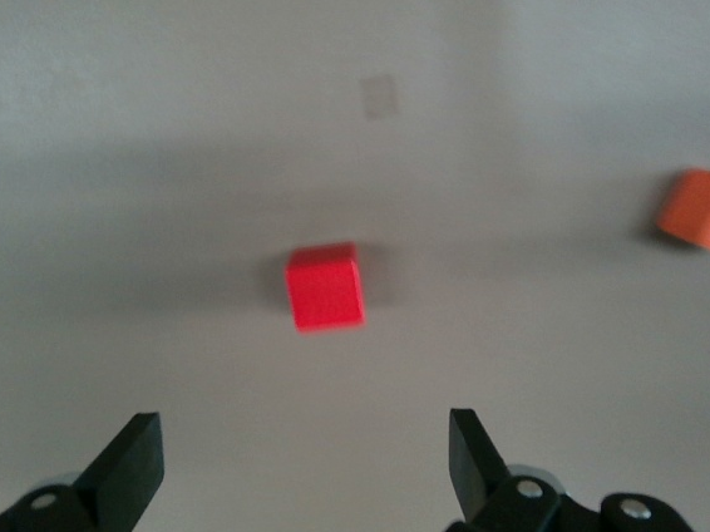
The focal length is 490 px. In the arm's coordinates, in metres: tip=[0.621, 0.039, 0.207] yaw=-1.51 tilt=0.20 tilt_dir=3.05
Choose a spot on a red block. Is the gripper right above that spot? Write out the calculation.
Red block: at (324, 287)
Spot straight below the gripper: (331, 254)
Error right in the picture ~ -0.004 m
Error up in the picture ~ -0.020 m
Picture right, in the arm's axes = (cos(yaw), sin(yaw)) = (cos(-1.51), sin(-1.51)) = (0.061, -0.998)
Picture up, in the arm's axes = (-sin(yaw), cos(yaw)) = (0.998, 0.061)
Move = error right * picture right + error up * picture up = -0.004 * (0.061, -0.998) + (-0.020) * (0.998, 0.061) = (-0.020, 0.003) m
Target = tip + move = (0.621, 0.039) + (-0.020, 0.003) = (0.601, 0.042) m
Distance to move = sqrt((-0.020)**2 + 0.003**2) = 0.02022 m
Lined up (within 0.02 m)? 0.02022 >= 0.02, so no
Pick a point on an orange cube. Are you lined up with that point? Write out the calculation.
Orange cube: at (700, 210)
Spot straight below the gripper: (331, 254)
Error right in the picture ~ 0.258 m
Error up in the picture ~ 0.024 m
Picture right, in the arm's axes = (cos(yaw), sin(yaw)) = (cos(-1.51), sin(-1.51)) = (0.061, -0.998)
Picture up, in the arm's axes = (-sin(yaw), cos(yaw)) = (0.998, 0.061)
Move = error right * picture right + error up * picture up = 0.258 * (0.061, -0.998) + 0.024 * (0.998, 0.061) = (0.040, -0.256) m
Target = tip + move = (0.621, 0.039) + (0.040, -0.256) = (0.661, -0.217) m
Distance to move = sqrt(0.040**2 + (-0.256)**2) = 0.259 m
Lined up (within 0.02 m)? 0.259 >= 0.02, so no
